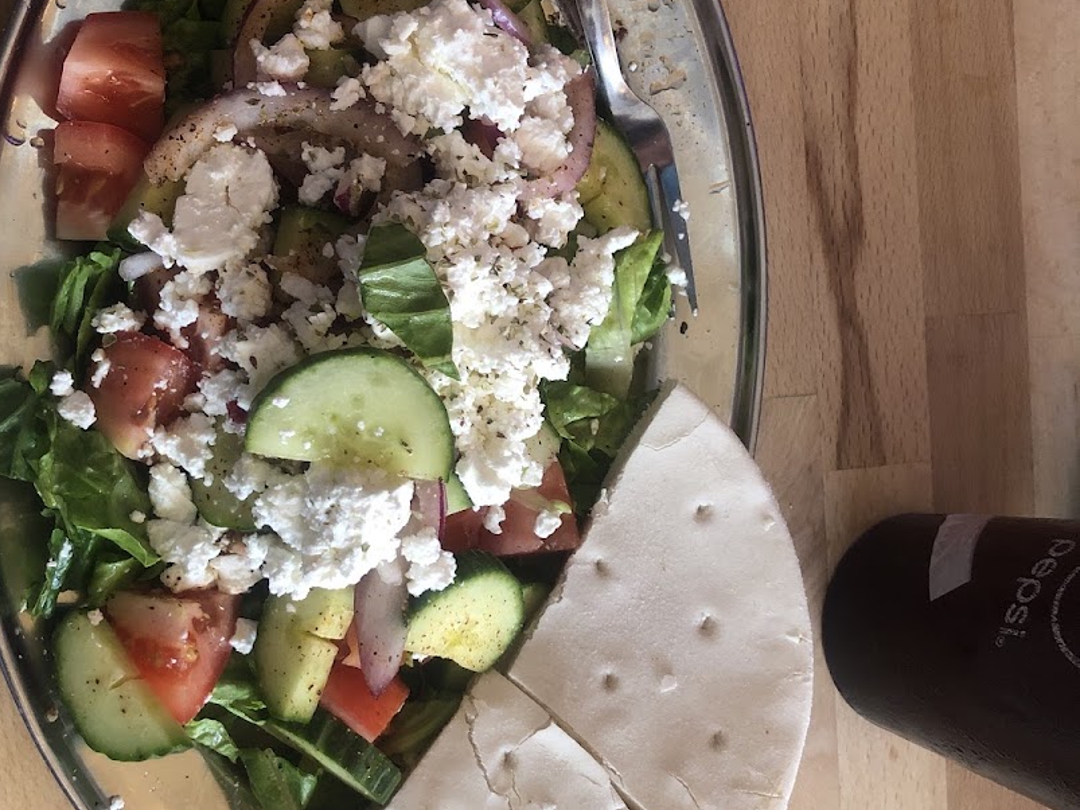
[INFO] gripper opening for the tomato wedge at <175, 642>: 2.9 centimetres
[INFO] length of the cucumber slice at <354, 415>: 4.4 centimetres
